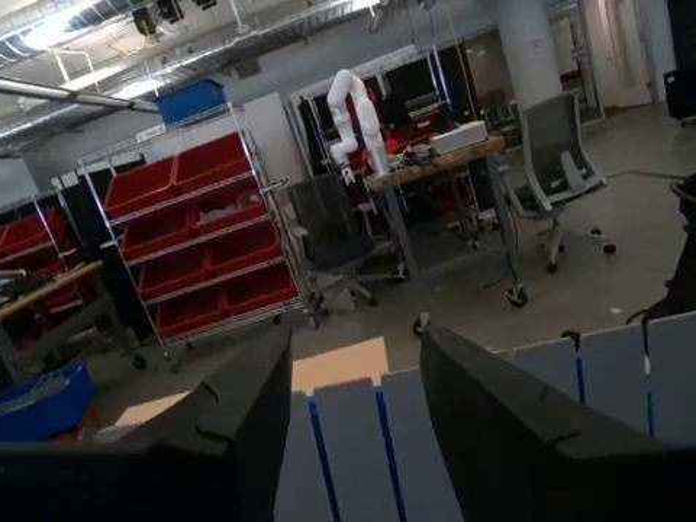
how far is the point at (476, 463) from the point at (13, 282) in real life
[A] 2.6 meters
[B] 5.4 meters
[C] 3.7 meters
[C] 3.7 meters
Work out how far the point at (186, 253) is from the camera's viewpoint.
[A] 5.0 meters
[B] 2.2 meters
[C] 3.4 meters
[C] 3.4 meters
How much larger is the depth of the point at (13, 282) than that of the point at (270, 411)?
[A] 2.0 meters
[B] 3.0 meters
[B] 3.0 meters
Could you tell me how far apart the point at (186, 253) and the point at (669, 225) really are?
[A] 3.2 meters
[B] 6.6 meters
[A] 3.2 meters
